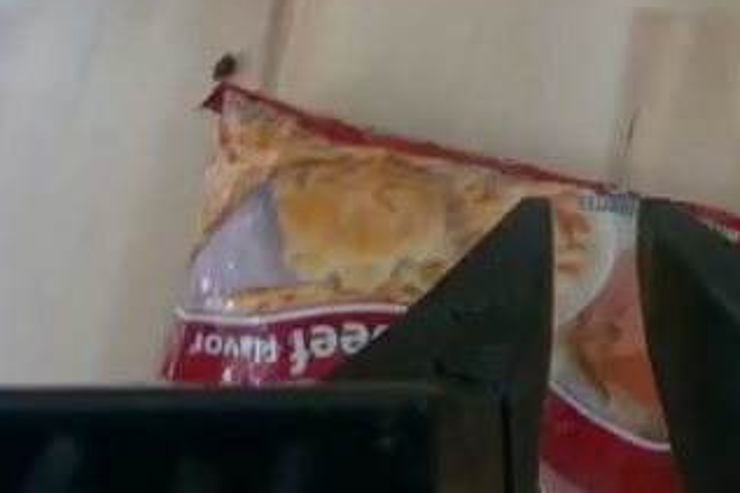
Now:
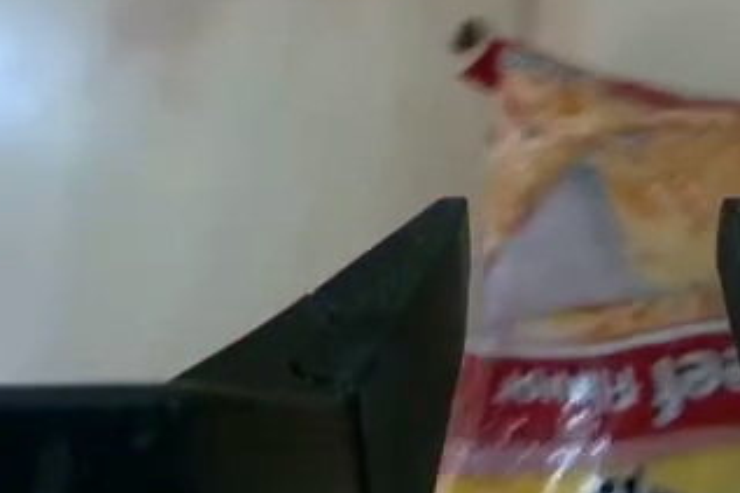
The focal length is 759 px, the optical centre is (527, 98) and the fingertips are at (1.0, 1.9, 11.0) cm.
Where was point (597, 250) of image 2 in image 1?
[266, 249]
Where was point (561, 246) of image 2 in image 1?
[243, 245]
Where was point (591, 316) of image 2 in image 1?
[257, 296]
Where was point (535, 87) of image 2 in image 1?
[242, 125]
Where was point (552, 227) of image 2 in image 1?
[238, 231]
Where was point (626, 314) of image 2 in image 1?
[280, 296]
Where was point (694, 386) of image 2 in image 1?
[318, 349]
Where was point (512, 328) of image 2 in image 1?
[206, 300]
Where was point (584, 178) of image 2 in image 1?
[263, 197]
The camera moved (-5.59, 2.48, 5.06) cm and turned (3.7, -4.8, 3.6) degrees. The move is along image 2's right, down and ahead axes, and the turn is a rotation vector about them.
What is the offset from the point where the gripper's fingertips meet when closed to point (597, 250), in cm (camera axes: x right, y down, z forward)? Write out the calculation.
In image 1: (266, 249)
Lens distortion: small
Without the rotation = (266, 249) rotated by (-3.7, 4.8, -3.6) degrees = (343, 310)
Shift in x = 343 - 597 = -254 px
Pixels from centre = 343 - 527 = -184 px
Depth = (focal length · move right - pixels from centre · move ahead) / shift = (759 · (-5.59) - (-184) · 5.06) / (-254) = (-4242.81 - (-931.04)) / (-254) = -3311.77 / (-254) = 13.0 cm
Right of the camera = (x - centre x) · depth / focal length = (597 - 527) · 13.0 / 759 = 1.2 cm
Down from the camera = (y - centre y) · depth / focal length = (250 - 98) · 13.0 / 759 = 2.6 cm
From the fingertips = (right, down, depth) - fingertips = (1.2, 2.6, 13.0) - (1.0, 1.9, 11.0) = (0.2, 0.7, 2.0) cm
If I closed now, would that point be between the fingertips? no
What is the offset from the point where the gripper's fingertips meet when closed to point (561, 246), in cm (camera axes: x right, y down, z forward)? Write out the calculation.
In image 1: (243, 245)
Lens distortion: small
Without the rotation = (243, 245) rotated by (-3.7, 4.8, -3.6) degrees = (321, 307)
Shift in x = 321 - 561 = -240 px
Pixels from centre = 321 - 527 = -206 px
Depth = (focal length · move right - pixels from centre · move ahead) / shift = (759 · (-5.59) - (-206) · 5.06) / (-240) = (-4242.81 - (-1042.36)) / (-240) = -3200.45 / (-240) = 13.3 cm
Right of the camera = (x - centre x) · depth / focal length = (561 - 527) · 13.3 / 759 = 0.6 cm
Down from the camera = (y - centre y) · depth / focal length = (246 - 98) · 13.3 / 759 = 2.6 cm
From the fingertips = (right, down, depth) - fingertips = (0.6, 2.6, 13.3) - (1.0, 1.9, 11.0) = (-0.4, 0.7, 2.3) cm
If I closed now, would that point be between the fingertips? no
